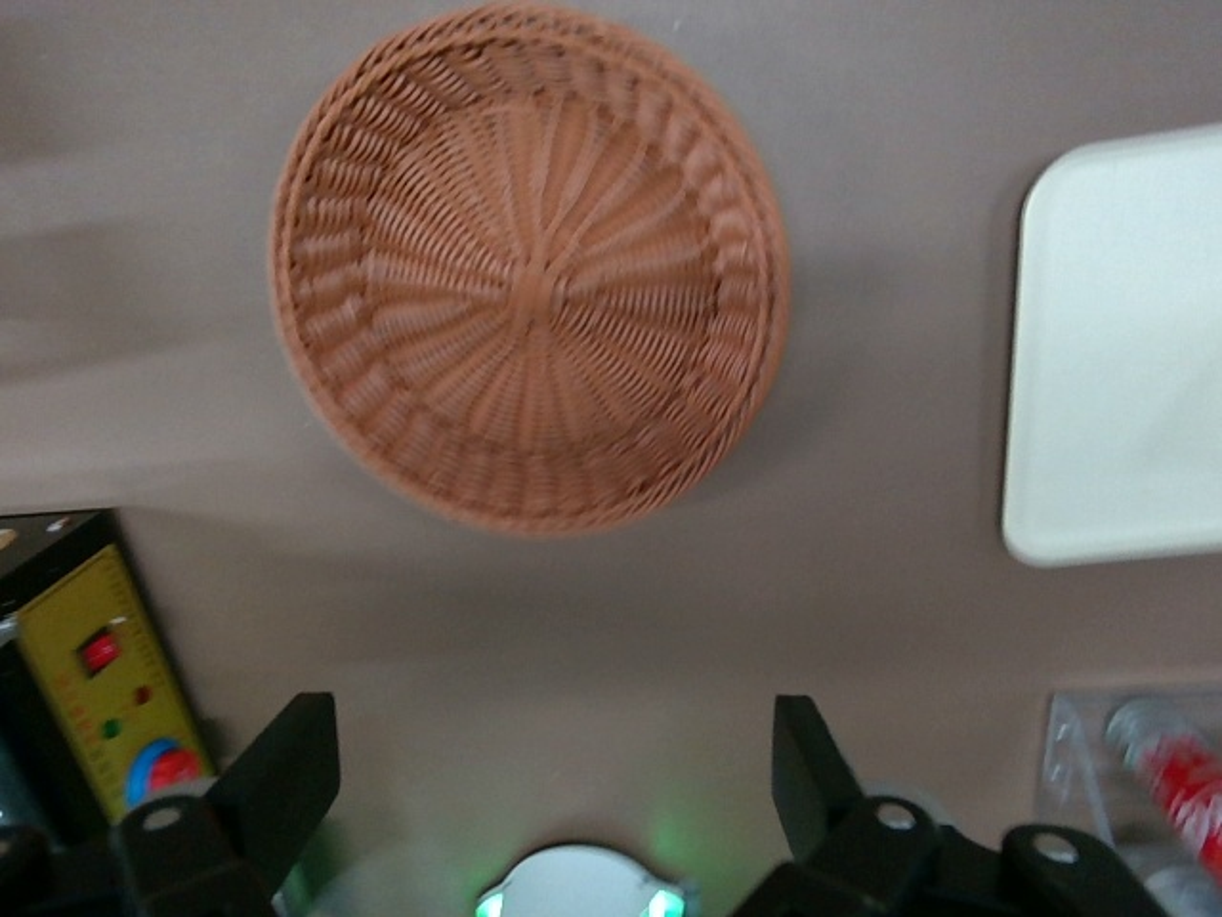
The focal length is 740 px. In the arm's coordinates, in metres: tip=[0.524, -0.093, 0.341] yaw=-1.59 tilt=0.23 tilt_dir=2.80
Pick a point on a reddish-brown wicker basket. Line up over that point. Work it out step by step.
Reddish-brown wicker basket: at (531, 258)
Going straight down, the gripper lands at: (631, 356)
Error right in the picture: about -0.060 m
Error up in the picture: about 0.059 m
Picture right, in the arm's axes = (cos(yaw), sin(yaw)) = (cos(-1.59), sin(-1.59)) = (-0.019, -1.000)
Picture up, in the arm's axes = (-sin(yaw), cos(yaw)) = (1.000, -0.019)
Move = error right * picture right + error up * picture up = -0.060 * (-0.019, -1.000) + 0.059 * (1.000, -0.019) = (0.060, 0.059) m
Goal = tip + move = (0.524, -0.093) + (0.060, 0.059) = (0.584, -0.034) m
Distance to move = sqrt(0.060^2 + 0.059^2) = 0.084 m
Lined up before moving (within 0.02 m)? 0.084 >= 0.02, so no
